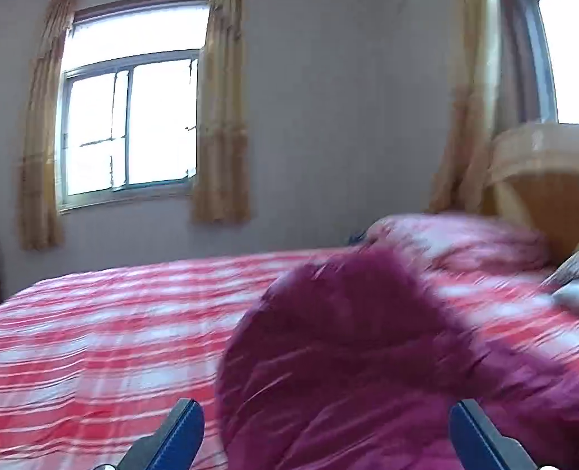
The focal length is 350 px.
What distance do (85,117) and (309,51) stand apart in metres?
1.606

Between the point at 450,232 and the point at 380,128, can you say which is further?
the point at 380,128

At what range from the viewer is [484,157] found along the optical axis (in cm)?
132.1

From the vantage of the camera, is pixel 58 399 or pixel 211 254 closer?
pixel 58 399

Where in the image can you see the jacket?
[367,426]

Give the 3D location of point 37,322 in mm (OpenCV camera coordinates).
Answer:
(-631, 172, 668)

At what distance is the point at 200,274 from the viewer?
109.6 centimetres

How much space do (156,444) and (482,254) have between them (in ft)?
3.541

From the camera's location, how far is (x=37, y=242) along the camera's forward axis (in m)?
1.835

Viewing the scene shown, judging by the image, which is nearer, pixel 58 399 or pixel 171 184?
pixel 58 399

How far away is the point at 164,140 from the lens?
218.9 centimetres

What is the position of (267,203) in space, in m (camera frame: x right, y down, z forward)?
(-0.143, -0.203, 2.231)

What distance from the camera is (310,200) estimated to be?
2.281 metres

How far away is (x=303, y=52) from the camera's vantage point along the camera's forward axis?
2209mm

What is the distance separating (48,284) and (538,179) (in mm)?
1925

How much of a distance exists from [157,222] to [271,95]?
1.100m

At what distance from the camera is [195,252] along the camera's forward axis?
216.8 centimetres

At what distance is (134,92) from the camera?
6.928 ft
